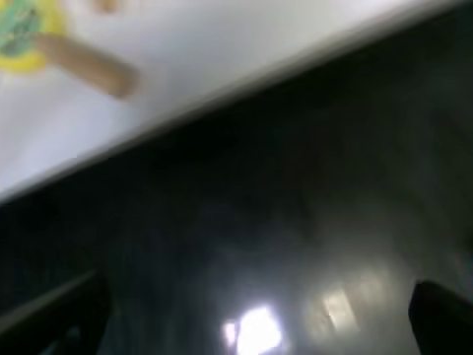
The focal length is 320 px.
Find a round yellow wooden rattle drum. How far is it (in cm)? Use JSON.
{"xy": [22, 42], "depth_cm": 18.8}
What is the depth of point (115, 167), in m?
0.270
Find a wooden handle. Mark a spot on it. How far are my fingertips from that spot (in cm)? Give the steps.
Where the fingertips would meet: at (265, 279), depth ≈ 9.9 cm
Wooden handle: at (96, 68), depth ≈ 17.8 cm
Ahead = object depth − fingertip depth = 17.8 − 9.9 = 7.9 cm
Right of the fingertips ≈ -9.3 cm
Down from the fingertips ≈ -9.2 cm
Straight-line distance = √(ahead² + right² + down²) = √(7.9² + (-9.3)² + (-9.2)²) = 15.3 cm
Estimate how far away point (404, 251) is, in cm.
26.0
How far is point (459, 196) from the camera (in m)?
0.265
